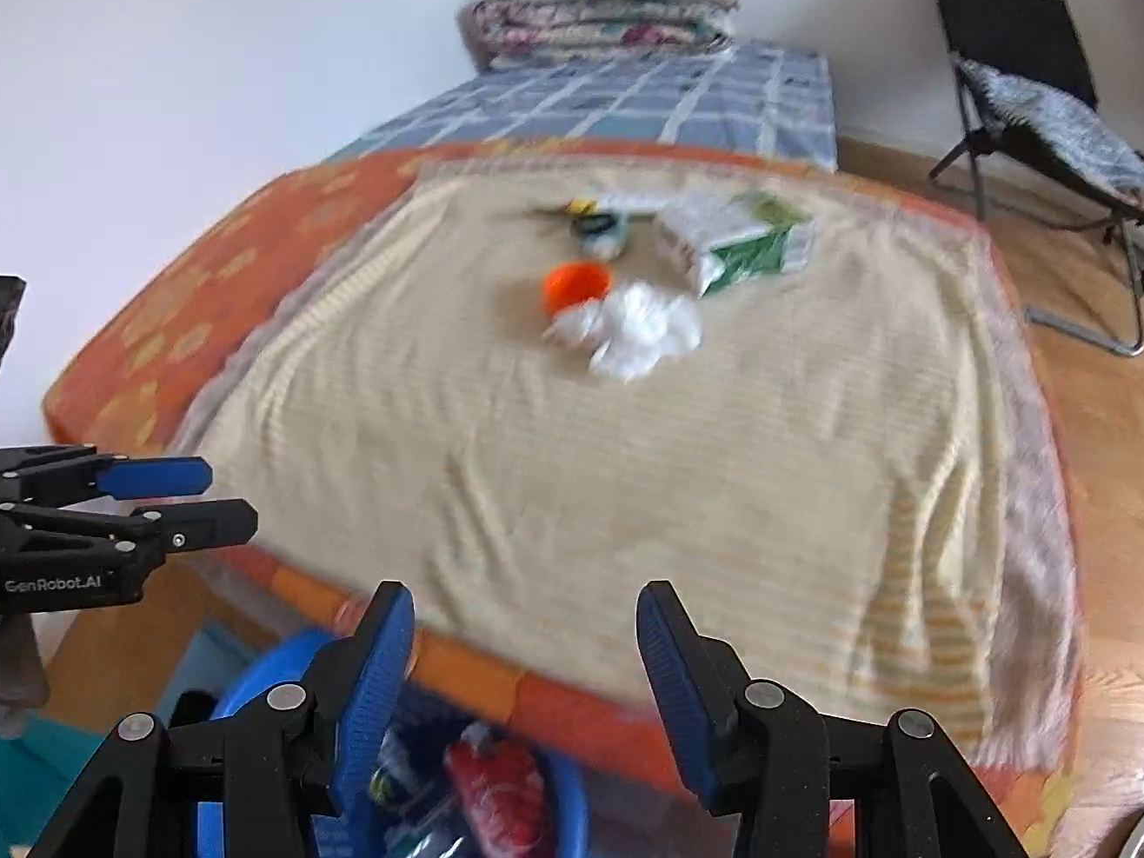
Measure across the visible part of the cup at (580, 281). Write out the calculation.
Actual size ≈ 4.9 cm
Edge pixels: (541, 296), (609, 271)
Size in the image = √((609 − 541)² + (296 − 271)²) = 72 px
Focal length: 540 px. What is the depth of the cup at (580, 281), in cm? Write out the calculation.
Distance from the camera = focal length × actual size / size in the image = 540 × 4.9 / 72 = 36.8 cm
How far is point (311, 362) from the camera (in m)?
0.39
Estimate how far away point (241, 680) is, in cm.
29.8
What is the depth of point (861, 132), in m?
1.27
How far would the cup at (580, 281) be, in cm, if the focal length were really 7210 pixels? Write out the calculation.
Distance from the camera = focal length × actual size / size in the image = 7210 × 4.9 / 72 = 490.7 cm
